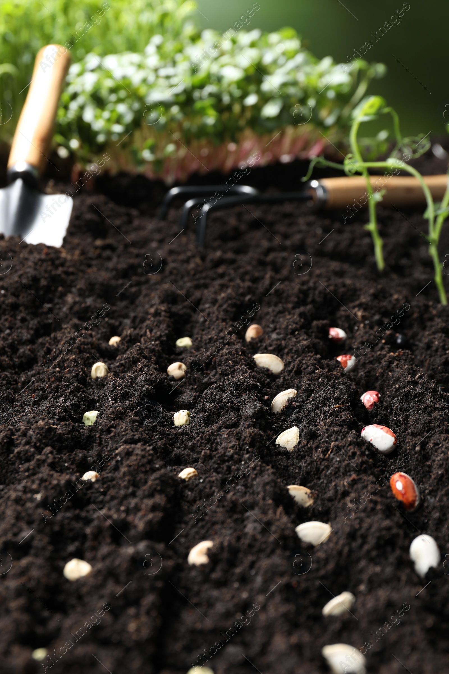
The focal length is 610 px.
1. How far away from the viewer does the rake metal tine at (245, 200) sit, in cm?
around 44.2 centimetres
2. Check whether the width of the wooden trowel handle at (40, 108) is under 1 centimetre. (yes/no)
no
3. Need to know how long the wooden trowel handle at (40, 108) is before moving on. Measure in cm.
around 9.2 centimetres
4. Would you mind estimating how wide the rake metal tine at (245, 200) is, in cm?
around 0.6 centimetres
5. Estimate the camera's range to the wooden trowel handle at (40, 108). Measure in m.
around 0.454 metres
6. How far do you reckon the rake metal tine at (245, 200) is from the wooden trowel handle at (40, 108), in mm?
around 169 millimetres
